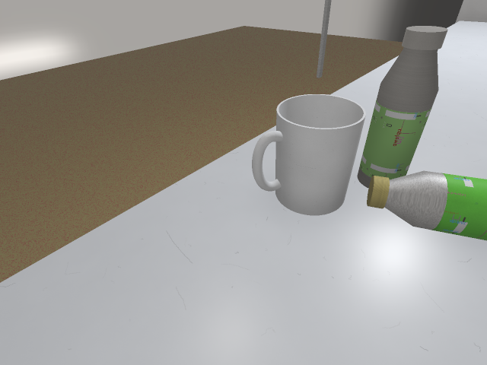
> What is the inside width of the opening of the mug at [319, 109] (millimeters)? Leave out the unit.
74
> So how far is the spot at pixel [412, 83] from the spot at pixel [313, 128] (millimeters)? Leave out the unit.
98
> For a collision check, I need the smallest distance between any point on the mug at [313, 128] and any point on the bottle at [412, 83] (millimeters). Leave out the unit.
23
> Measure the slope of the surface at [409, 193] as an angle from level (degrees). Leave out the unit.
50
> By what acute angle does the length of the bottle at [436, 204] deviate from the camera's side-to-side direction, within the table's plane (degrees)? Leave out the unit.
19
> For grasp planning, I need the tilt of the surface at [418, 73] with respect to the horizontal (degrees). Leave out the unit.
70
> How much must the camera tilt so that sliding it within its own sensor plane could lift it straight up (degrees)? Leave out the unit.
37
